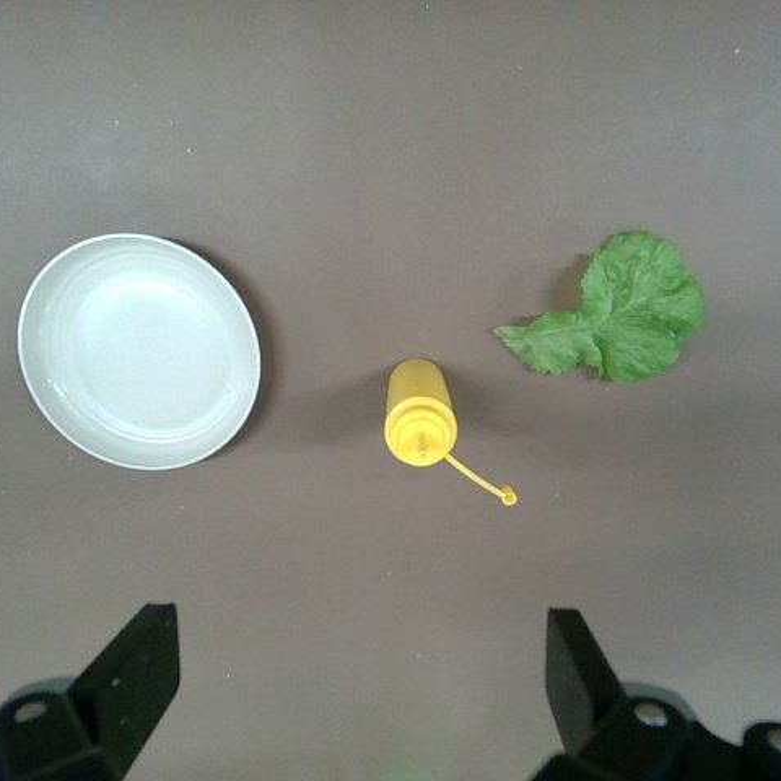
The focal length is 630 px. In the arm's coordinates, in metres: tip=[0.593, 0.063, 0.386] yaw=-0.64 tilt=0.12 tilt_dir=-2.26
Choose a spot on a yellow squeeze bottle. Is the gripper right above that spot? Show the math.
Yellow squeeze bottle: at (422, 430)
Spot straight below the gripper: (394, 357)
Offset right in the image ≈ 0.020 m
Offset up in the image ≈ -0.019 m
Image right, in the arm's axes = (cos(yaw), sin(yaw)) = (cos(-0.64), sin(-0.64)) = (0.802, -0.597)
Image up, in the arm's axes = (-sin(yaw), cos(yaw)) = (0.597, 0.802)
Move = offset right × image right + offset up × image up = 0.020 × (0.802, -0.597) + (-0.019) × (0.597, 0.802) = (0.005, -0.027) m
New position = tip + move = (0.593, 0.063) + (0.005, -0.027) = (0.598, 0.036) m
Distance to move = √(0.005² + (-0.027)²) = 0.027 m
Lined up (within 0.02 m)? 0.027 ≥ 0.02, so no
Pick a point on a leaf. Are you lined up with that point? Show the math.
Leaf: at (635, 321)
Spot straight below the gripper: (394, 357)
Offset right in the image ≈ 0.201 m
Offset up in the image ≈ 0.032 m
Image right, in the arm's axes = (cos(yaw), sin(yaw)) = (cos(-0.64), sin(-0.64)) = (0.802, -0.597)
Image up, in the arm's axes = (-sin(yaw), cos(yaw)) = (0.597, 0.802)
Move = offset right × image right + offset up × image up = 0.201 × (0.802, -0.597) + 0.032 × (0.597, 0.802) = (0.180, -0.094) m
New position = tip + move = (0.593, 0.063) + (0.180, -0.094) = (0.773, -0.031) m
Distance to move = √(0.180² + (-0.094)²) = 0.203 m
Lined up (within 0.02 m)? 0.203 ≥ 0.02, so no
